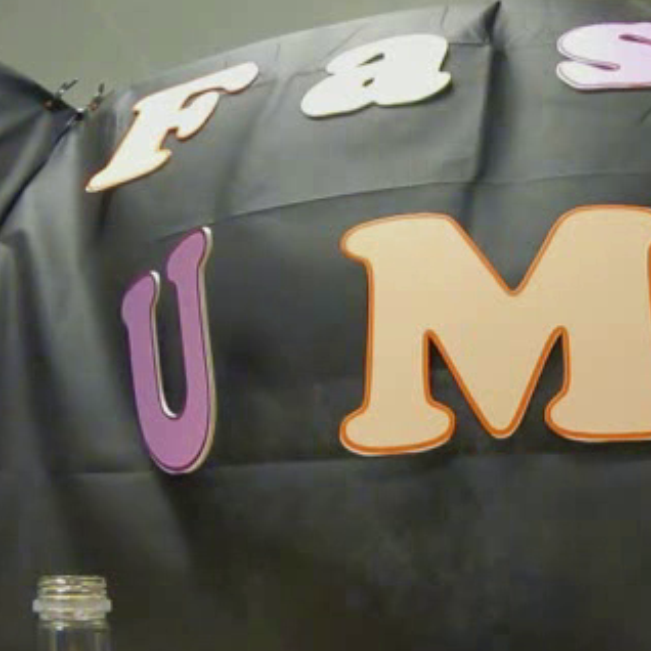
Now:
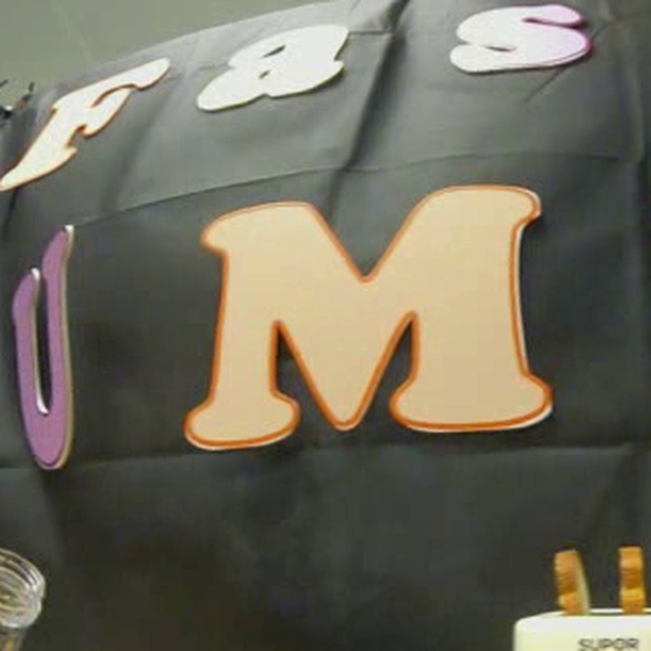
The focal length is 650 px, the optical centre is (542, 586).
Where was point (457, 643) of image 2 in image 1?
[612, 640]
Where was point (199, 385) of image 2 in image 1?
[351, 392]
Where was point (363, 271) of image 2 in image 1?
[510, 285]
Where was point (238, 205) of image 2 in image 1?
[372, 215]
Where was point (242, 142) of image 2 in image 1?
[358, 150]
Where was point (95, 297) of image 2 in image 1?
[220, 302]
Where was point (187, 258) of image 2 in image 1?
[320, 266]
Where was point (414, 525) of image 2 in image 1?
[569, 529]
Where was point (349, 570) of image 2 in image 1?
[504, 571]
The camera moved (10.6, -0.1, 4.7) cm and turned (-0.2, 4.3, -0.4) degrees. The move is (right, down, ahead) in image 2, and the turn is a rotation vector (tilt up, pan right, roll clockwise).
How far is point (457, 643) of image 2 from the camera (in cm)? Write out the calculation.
In image 1: (612, 640)
Lens distortion: too large to triangulate
Depth by eye ≈ 66.3 cm
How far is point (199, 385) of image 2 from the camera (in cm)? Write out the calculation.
In image 1: (351, 392)
Lens distortion: too large to triangulate
Depth by eye ≈ 62.3 cm
